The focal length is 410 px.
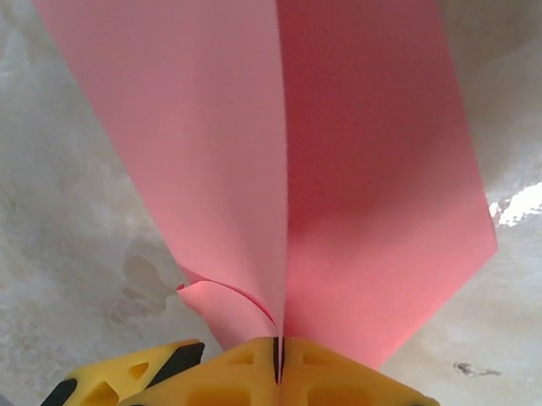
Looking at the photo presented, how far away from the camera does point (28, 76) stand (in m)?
0.134

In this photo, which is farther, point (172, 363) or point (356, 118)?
point (172, 363)

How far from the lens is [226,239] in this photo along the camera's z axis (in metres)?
0.132

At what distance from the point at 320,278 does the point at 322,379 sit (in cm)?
4.5

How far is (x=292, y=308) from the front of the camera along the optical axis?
0.124 meters

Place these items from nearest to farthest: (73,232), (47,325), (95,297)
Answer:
(73,232)
(95,297)
(47,325)

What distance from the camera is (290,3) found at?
79mm

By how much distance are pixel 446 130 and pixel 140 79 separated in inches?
3.08

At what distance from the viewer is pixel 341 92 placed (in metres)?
0.085

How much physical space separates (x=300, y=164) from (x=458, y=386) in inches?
3.49

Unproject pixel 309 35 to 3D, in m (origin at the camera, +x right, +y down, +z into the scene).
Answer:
(0.008, -0.033, 0.081)

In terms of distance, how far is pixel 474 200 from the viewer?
89 mm

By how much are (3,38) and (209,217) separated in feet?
0.279

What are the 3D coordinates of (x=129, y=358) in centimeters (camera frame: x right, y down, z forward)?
(-4.4, 4.9, 12.9)

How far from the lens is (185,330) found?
19.0cm

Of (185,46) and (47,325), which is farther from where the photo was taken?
(47,325)

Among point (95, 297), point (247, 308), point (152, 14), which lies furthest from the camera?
point (95, 297)

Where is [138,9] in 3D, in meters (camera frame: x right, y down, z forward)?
(-0.032, -0.046, 0.098)

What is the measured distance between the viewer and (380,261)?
106 mm

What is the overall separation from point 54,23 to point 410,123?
0.328 feet

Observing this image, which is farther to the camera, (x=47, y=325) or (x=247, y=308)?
(x=47, y=325)

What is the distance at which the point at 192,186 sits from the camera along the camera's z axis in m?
0.125

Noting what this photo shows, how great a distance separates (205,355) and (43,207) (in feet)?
0.323
